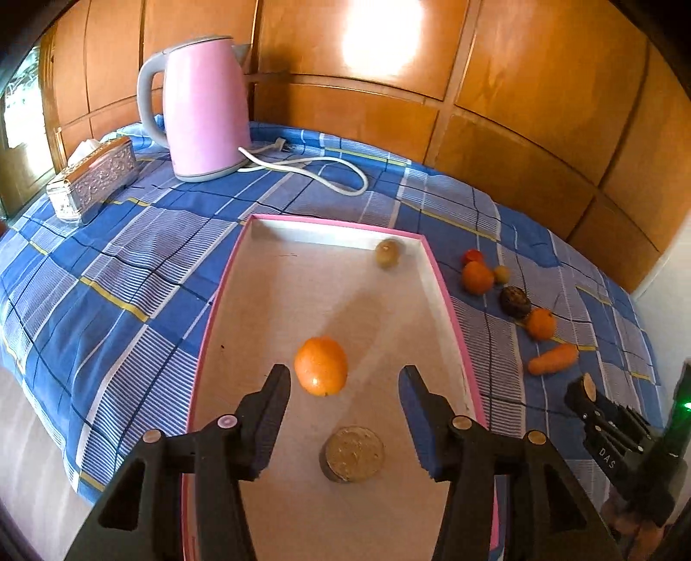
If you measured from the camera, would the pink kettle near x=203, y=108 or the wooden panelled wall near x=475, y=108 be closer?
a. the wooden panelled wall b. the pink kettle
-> b
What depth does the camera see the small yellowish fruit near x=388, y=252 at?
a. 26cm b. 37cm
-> a
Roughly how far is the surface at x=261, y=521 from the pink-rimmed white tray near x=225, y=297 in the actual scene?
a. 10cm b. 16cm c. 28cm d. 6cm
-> b
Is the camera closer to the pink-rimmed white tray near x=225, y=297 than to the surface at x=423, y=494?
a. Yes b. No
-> b
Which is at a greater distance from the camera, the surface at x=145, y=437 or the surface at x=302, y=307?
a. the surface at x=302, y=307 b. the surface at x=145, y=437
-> a
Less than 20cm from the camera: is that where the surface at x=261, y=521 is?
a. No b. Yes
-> b
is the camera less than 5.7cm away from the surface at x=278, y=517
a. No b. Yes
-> a
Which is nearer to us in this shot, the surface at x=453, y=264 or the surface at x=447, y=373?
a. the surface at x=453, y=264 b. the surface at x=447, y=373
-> b
